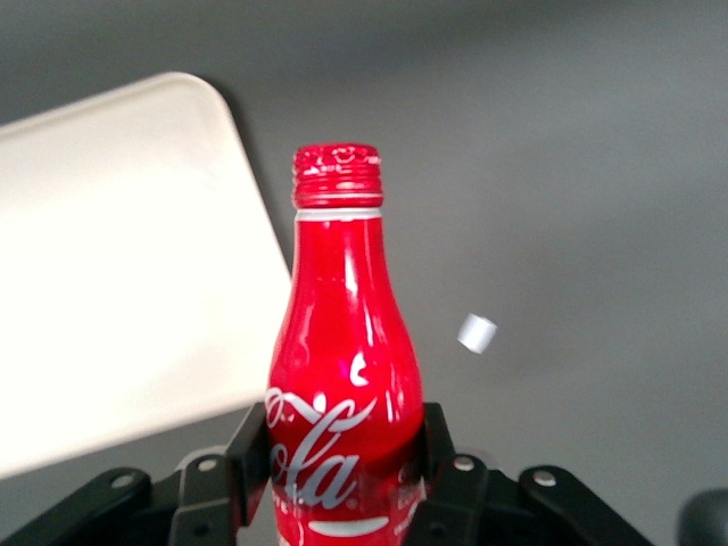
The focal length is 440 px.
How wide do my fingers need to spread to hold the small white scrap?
3.0 cm
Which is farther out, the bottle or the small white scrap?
the small white scrap
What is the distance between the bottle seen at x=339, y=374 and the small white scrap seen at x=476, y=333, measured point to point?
28.2 cm
